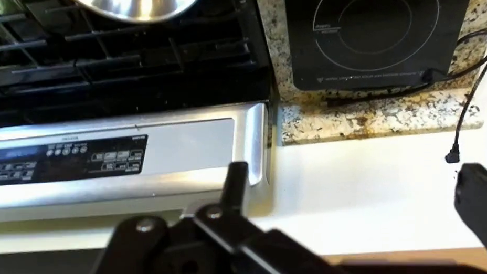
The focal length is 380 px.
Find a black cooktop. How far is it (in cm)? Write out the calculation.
Position in the image: (377, 6)
Edges: (288, 22), (462, 22)
Size in pixels = 462 - 288 = 174 px
Real size: about 28.9 cm
Distance from the camera = focal length * real size / size in pixels = 380 * 28.9 / 174 = 63.1 cm
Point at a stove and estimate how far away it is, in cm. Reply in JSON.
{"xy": [109, 112], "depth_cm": 78.6}
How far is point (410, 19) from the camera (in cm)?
63.5
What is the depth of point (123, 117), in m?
0.743
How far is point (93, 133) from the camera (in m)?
0.728
